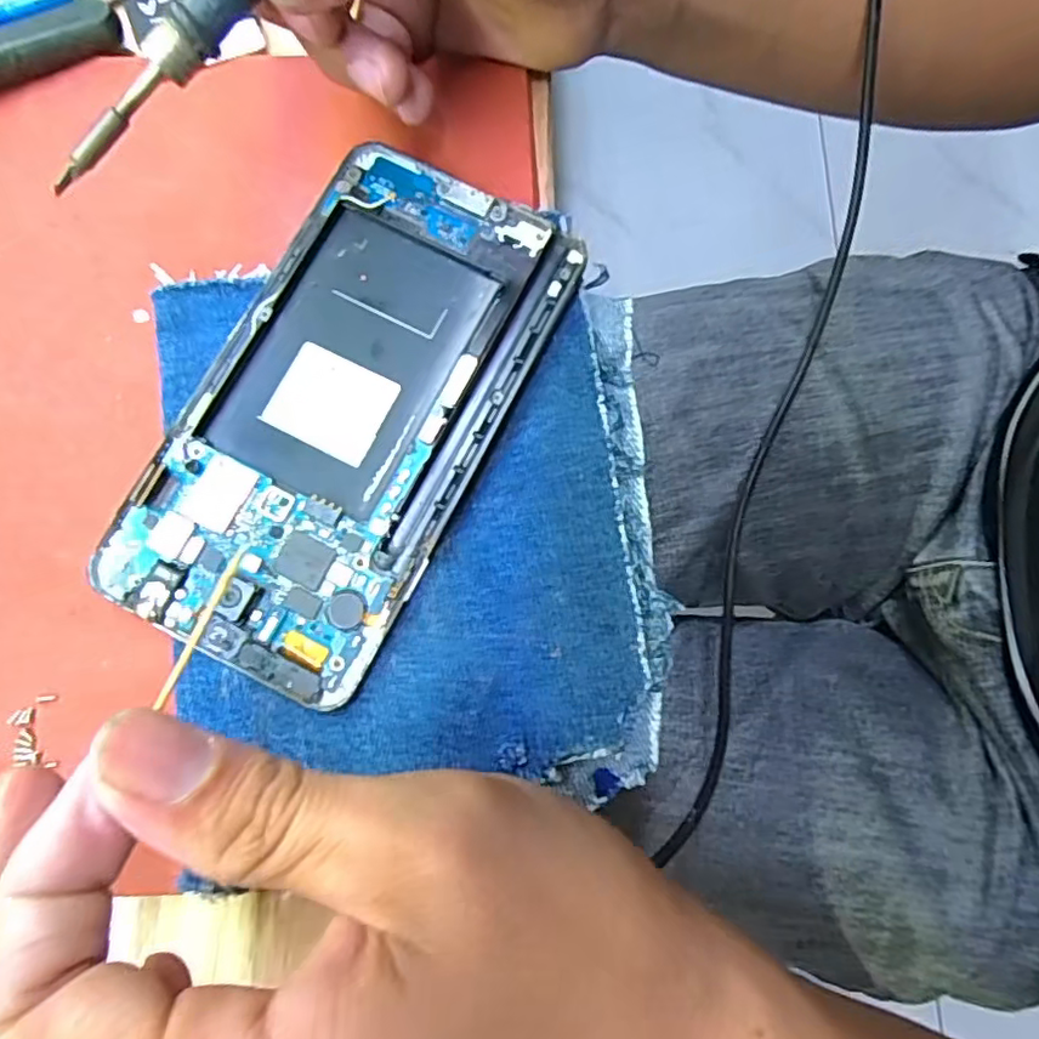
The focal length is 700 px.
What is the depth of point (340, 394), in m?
0.19
